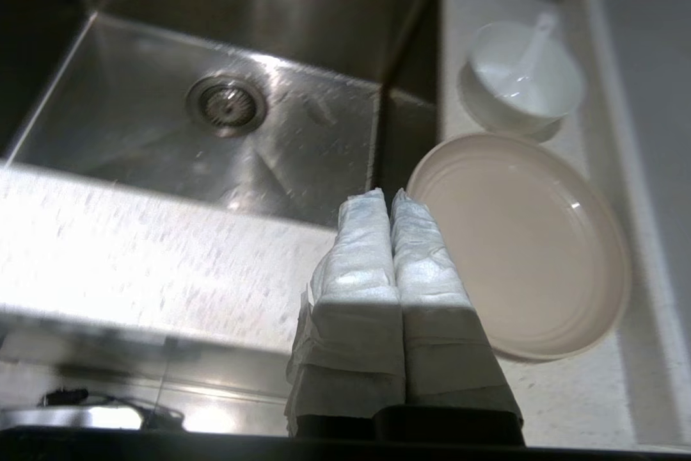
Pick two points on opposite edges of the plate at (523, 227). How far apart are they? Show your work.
Actual span ≈ 19.5 cm
Opposite edges: (471, 133), (589, 346)
Span in pixels = √((589 − 471)² + (346 − 133)²) = 244 px
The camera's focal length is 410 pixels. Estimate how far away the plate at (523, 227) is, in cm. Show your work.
Distance from the camera = focal length × actual span ÷ span in pixels = 410 × 19.5 ÷ 244 = 32.8 cm
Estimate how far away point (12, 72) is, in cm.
51.8
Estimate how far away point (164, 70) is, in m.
0.621
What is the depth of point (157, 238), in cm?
29.6
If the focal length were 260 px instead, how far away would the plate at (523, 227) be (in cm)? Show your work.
Distance from the camera = focal length × actual span ÷ span in pixels = 260 × 19.5 ÷ 244 = 20.8 cm
